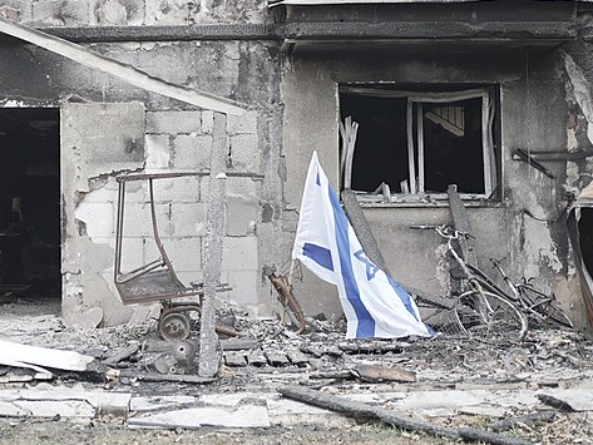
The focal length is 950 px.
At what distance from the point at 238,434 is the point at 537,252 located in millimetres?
5345

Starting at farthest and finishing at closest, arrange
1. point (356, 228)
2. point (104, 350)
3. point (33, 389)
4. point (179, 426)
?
point (356, 228), point (104, 350), point (33, 389), point (179, 426)

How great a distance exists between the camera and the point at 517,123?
1016 centimetres

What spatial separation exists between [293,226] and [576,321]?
10.0ft

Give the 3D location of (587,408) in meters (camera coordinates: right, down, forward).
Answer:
(1.91, 1.22, 6.41)

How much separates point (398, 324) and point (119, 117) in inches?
137

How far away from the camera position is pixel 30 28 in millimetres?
9034

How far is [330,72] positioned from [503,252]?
263 centimetres

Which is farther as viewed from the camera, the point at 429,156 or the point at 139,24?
the point at 429,156

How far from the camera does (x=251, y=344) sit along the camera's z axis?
8.54 m

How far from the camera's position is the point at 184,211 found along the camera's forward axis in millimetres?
9673

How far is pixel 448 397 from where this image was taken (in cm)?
674

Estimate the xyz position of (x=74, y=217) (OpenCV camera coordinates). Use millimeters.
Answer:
(-2265, -51, 9594)

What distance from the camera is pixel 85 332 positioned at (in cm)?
939

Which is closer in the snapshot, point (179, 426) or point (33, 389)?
point (179, 426)

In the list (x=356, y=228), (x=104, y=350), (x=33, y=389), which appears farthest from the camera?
(x=356, y=228)

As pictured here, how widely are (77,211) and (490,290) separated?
424cm

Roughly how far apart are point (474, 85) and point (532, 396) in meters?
4.47

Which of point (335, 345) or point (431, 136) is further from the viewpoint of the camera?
point (431, 136)

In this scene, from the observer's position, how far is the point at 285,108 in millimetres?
9874

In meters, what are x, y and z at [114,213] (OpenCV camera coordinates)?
(-1.85, -0.09, 9.58)

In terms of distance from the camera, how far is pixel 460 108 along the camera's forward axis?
35.4 ft

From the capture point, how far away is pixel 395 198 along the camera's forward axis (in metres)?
10.2
